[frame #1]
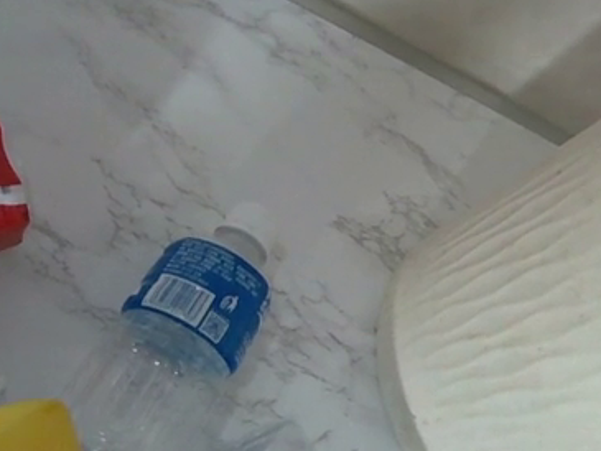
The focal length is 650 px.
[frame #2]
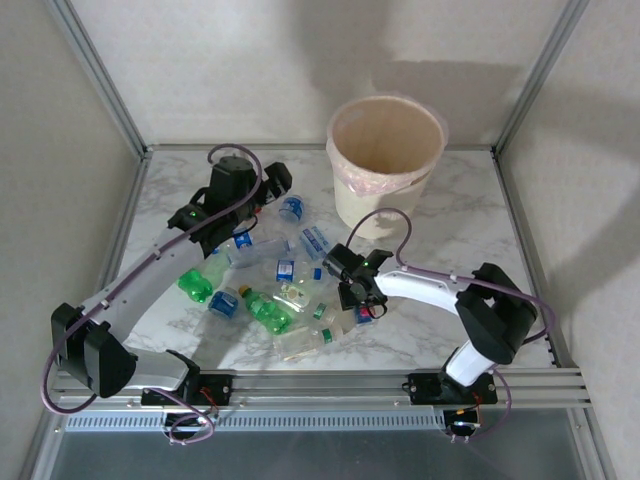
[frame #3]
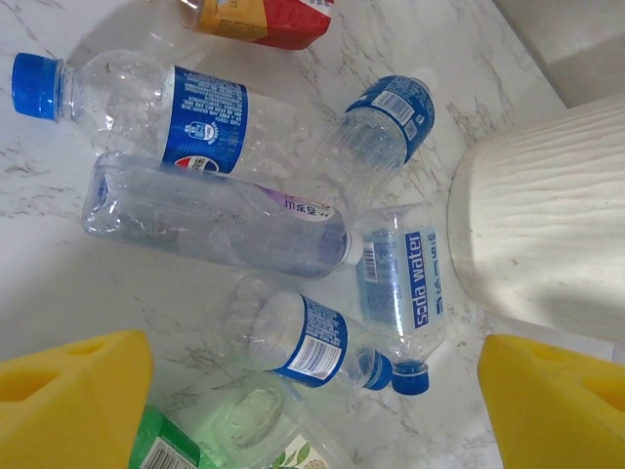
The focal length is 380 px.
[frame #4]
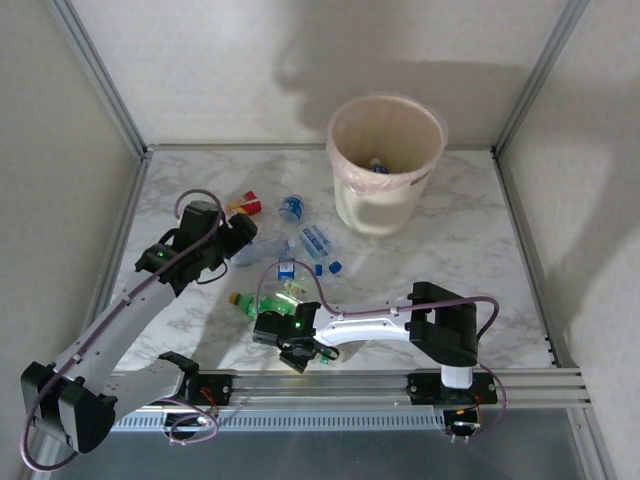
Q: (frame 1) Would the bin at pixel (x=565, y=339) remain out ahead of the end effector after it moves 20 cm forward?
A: No.
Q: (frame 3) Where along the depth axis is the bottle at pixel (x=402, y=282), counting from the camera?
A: Around 29.4 cm.
